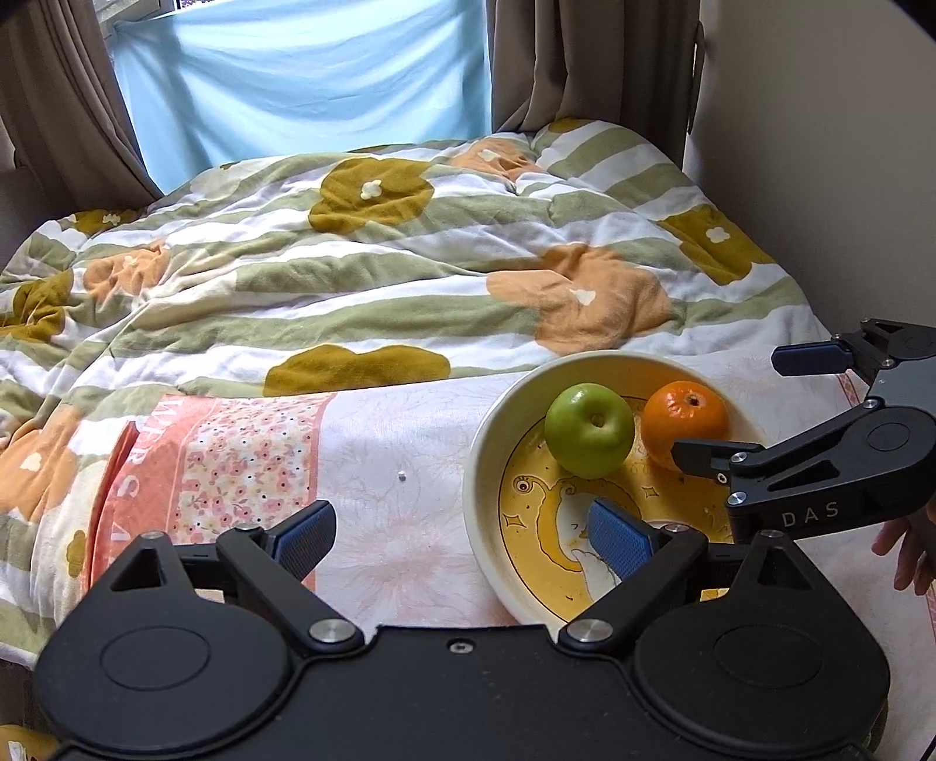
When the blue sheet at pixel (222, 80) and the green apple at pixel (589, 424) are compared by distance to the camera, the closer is the green apple.
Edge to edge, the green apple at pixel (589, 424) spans fifty millimetres.
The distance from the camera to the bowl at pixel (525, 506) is two hundred forty-four millimetres.
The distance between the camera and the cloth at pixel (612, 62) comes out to eight hundred nineteen millimetres.
